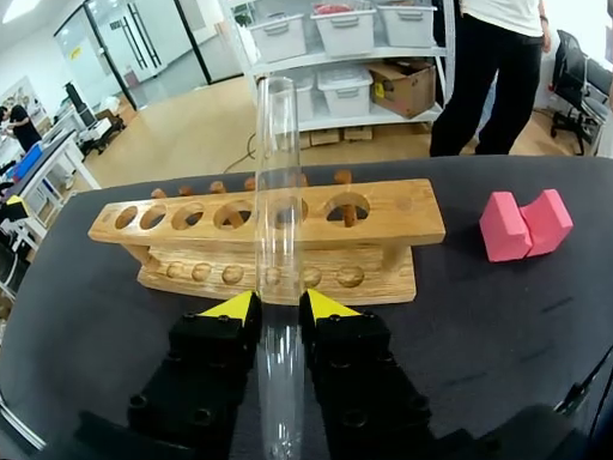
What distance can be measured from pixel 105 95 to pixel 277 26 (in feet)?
12.842

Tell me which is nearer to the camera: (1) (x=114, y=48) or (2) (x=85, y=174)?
(2) (x=85, y=174)

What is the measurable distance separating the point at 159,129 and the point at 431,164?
2.887m

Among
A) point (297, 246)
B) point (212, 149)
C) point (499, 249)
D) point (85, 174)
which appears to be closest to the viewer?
point (297, 246)

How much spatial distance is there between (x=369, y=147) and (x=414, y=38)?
70.5 cm

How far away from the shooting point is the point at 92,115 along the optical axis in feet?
7.692

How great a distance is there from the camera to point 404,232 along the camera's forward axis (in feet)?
0.341

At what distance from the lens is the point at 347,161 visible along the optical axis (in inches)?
54.82

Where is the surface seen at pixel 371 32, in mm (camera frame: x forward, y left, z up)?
(864, -320, 877)

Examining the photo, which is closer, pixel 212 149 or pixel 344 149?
pixel 344 149

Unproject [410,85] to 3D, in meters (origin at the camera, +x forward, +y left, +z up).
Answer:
(1.090, -0.561, 0.734)

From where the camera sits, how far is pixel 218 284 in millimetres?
187

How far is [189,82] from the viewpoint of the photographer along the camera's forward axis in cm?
290.9

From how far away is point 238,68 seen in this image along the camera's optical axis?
9.001ft

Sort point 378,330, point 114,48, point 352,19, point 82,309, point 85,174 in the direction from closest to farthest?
1. point 378,330
2. point 82,309
3. point 352,19
4. point 85,174
5. point 114,48

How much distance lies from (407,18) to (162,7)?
3125 mm

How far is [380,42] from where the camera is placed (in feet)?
3.311

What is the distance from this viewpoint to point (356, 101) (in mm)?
1265

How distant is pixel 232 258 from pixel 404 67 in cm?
146.0

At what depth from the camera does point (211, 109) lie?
228.6cm

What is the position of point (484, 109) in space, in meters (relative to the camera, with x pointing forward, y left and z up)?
(1.099, -1.076, 0.664)

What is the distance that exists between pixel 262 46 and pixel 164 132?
5.804ft

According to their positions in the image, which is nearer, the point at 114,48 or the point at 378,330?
the point at 378,330
